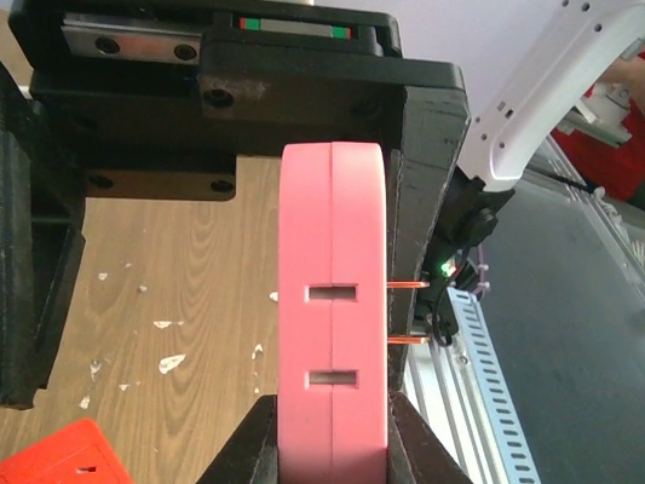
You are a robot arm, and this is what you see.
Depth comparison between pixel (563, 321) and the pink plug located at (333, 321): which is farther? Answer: pixel (563, 321)
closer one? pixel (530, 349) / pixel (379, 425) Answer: pixel (379, 425)
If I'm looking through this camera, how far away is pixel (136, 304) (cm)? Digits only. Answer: 37.4
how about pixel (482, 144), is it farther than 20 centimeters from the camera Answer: yep
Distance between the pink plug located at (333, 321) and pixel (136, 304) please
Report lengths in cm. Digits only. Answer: 34.1
